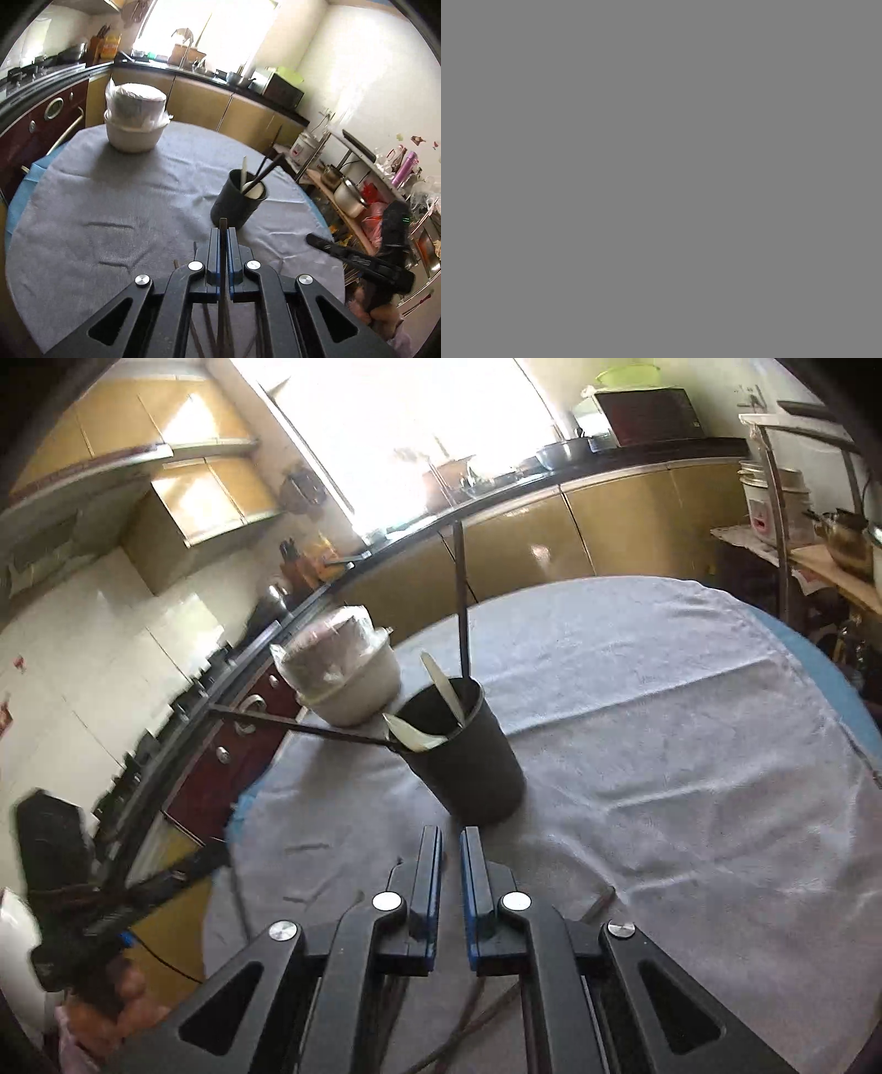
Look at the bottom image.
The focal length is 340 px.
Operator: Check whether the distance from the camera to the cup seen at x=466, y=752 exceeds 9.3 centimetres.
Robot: Yes.
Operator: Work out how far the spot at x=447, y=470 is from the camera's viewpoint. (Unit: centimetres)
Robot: 114.2 centimetres.
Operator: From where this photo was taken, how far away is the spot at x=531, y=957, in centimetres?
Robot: 6.2 centimetres.
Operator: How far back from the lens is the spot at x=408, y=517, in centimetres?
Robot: 139.3 centimetres.
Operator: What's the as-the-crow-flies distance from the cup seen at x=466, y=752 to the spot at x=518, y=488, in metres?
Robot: 1.010 metres.
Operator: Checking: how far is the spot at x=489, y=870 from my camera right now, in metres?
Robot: 0.099 metres.
